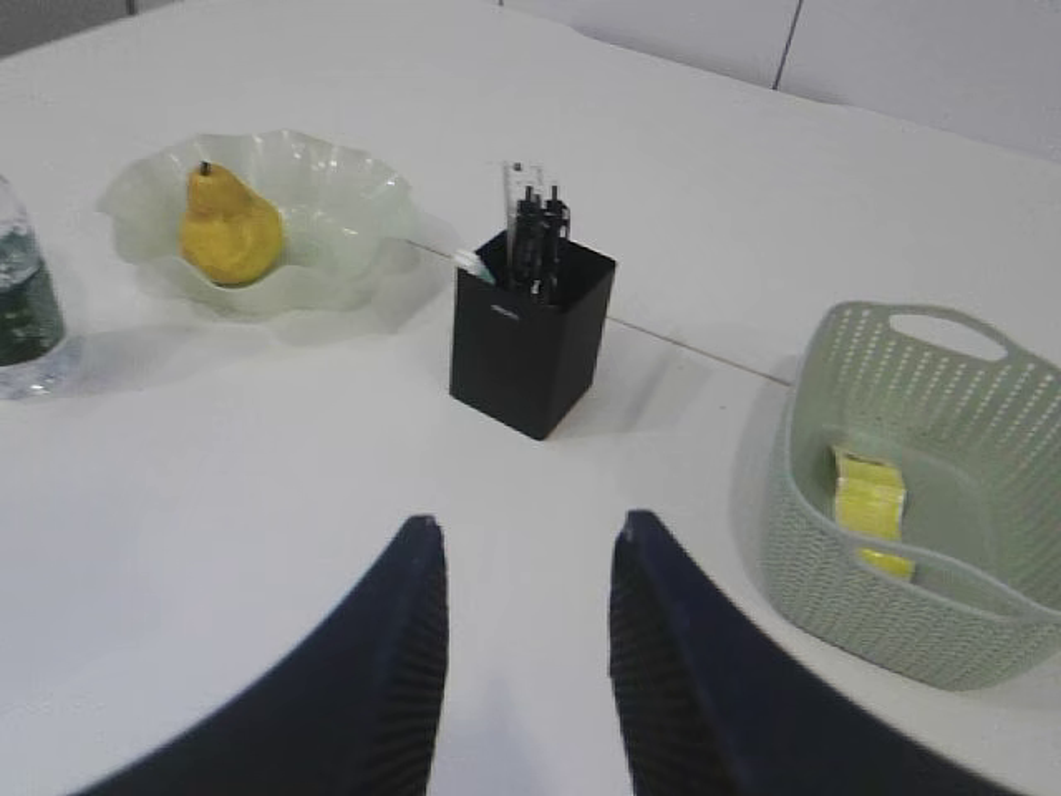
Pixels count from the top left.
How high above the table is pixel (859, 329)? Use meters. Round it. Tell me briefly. Its height is 0.07 meters.
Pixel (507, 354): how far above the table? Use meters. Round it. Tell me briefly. It's 0.06 meters up.
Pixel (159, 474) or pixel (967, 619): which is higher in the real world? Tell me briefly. Pixel (967, 619) is higher.
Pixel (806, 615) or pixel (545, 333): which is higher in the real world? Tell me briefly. Pixel (545, 333) is higher.
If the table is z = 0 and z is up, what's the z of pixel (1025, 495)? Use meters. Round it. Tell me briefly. It's 0.03 meters up.
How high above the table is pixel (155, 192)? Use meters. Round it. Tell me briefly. Its height is 0.04 meters.
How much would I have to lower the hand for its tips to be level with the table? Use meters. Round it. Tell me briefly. The drop is 0.27 meters.
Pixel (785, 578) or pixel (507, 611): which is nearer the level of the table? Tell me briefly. Pixel (507, 611) is lower.
